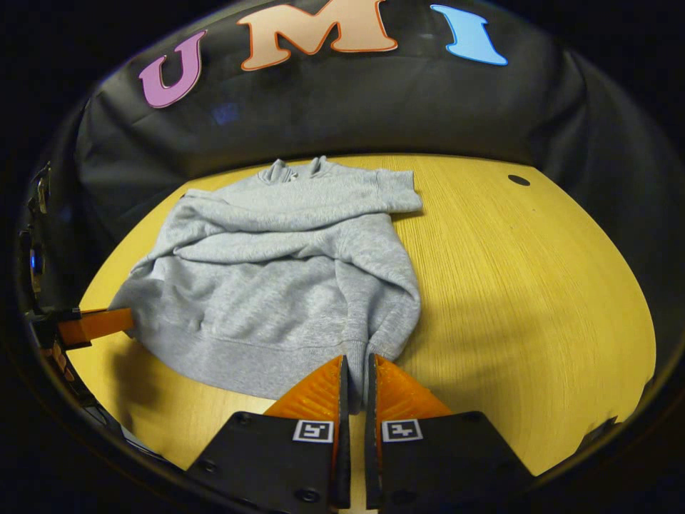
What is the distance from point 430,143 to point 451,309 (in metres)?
0.476

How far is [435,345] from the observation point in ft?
0.538

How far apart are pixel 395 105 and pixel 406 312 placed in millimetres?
511

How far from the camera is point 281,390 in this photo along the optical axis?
0.143 metres

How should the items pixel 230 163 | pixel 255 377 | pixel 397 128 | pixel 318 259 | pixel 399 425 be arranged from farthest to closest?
pixel 230 163
pixel 397 128
pixel 318 259
pixel 255 377
pixel 399 425

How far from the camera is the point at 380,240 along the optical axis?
9.25 inches

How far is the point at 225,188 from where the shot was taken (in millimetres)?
417

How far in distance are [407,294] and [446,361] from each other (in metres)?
0.074

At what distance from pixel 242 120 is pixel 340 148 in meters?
0.276

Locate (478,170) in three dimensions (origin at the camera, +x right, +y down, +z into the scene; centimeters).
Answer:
(29.5, -22.0, 40.7)

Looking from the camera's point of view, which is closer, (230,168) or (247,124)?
(247,124)

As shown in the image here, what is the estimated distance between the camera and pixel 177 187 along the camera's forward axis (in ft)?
1.904

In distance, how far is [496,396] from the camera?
4.57 inches

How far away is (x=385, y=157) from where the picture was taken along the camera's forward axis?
0.486m

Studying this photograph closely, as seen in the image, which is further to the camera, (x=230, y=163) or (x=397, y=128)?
(x=230, y=163)

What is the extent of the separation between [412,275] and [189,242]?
1.053ft

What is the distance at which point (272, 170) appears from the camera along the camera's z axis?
0.439 m

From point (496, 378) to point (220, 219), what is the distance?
379 millimetres

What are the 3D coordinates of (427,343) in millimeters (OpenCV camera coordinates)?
(69, 81, 167)

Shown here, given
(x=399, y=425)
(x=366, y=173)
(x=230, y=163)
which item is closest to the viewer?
(x=399, y=425)

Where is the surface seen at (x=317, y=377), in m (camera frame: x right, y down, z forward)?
(-0.015, 0.073, 0.107)

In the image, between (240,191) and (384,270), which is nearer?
(384,270)

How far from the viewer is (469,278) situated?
8.22 inches
